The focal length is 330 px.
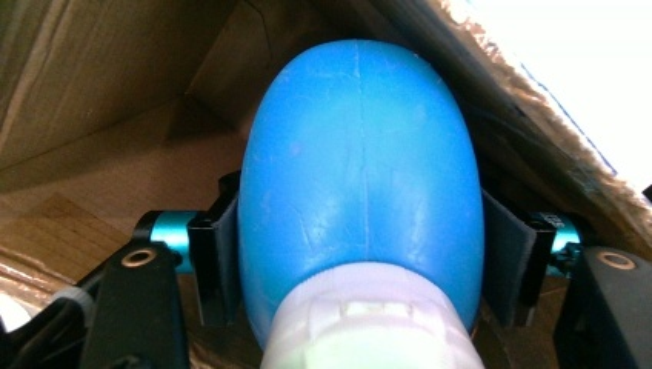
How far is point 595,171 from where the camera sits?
0.205 feet

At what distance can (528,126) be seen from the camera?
0.218ft

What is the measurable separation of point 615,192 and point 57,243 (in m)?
0.123

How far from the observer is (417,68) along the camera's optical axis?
0.080 m

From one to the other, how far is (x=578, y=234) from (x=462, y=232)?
29mm

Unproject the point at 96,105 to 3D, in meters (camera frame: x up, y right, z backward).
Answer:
(0.025, -0.073, -0.105)

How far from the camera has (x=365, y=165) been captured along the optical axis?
7.0 cm

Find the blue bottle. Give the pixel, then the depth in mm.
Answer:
(362, 176), 69 mm

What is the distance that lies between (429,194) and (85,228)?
0.087 meters

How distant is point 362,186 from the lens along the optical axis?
0.226 feet

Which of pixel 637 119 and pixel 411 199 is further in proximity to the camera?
pixel 637 119

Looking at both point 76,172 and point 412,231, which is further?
point 76,172

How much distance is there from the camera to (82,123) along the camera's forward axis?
10.4cm

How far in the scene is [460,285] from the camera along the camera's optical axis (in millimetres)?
69

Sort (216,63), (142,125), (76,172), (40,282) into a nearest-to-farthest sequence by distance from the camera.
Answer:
(40,282)
(76,172)
(142,125)
(216,63)

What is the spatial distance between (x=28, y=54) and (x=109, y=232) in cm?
4.3

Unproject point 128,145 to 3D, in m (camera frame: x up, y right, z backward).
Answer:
(0.015, -0.075, -0.127)

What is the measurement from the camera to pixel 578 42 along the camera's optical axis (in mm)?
204
